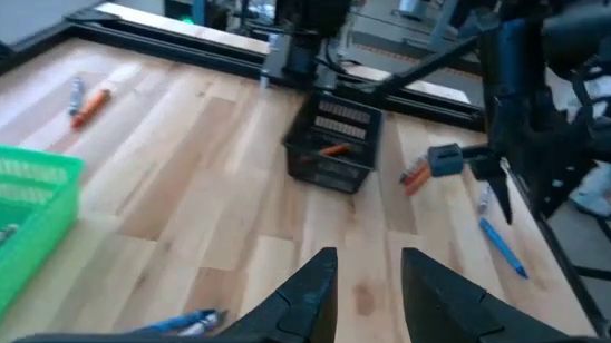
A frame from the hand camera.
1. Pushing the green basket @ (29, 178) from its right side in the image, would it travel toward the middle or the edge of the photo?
The edge
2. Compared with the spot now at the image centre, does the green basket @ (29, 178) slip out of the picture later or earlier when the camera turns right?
Earlier
